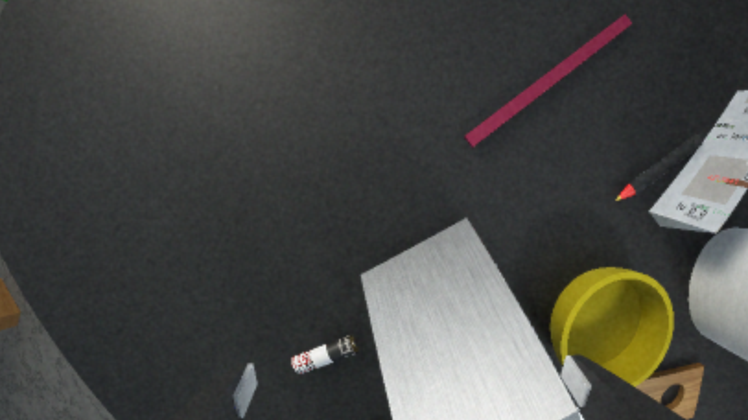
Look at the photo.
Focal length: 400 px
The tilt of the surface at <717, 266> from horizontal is 89 degrees.
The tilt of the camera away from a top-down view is 9 degrees.
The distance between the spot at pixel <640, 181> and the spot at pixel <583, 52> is 4 inches.
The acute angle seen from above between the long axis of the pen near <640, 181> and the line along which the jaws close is 30 degrees.
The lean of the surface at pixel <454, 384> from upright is 37 degrees.
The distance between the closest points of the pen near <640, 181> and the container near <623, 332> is 2 inches.
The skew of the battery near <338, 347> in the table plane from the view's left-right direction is 26 degrees.
